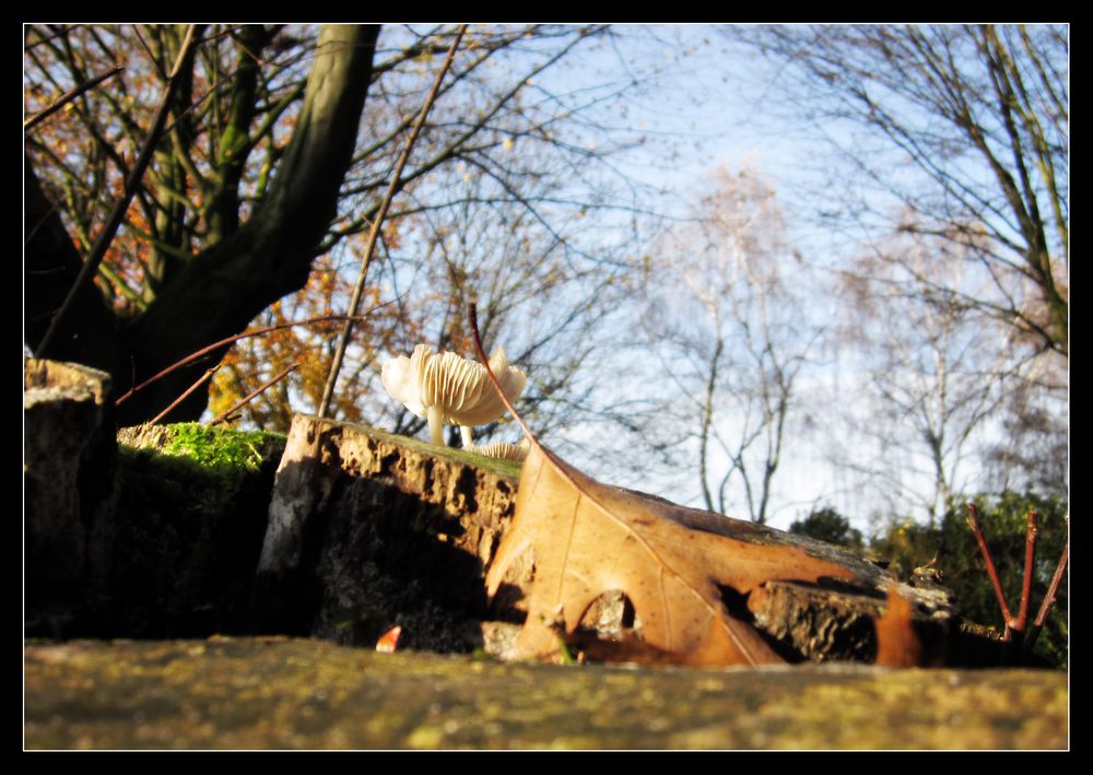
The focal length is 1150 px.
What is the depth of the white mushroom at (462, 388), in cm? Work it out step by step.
Opposite edges: (381, 383), (526, 383)
Real span: about 5.9 cm
Span in pixels = 526 - 381 = 145 px
Depth = focal length * real span / span in pixels = 1150 * 5.9 / 145 = 46.8 cm
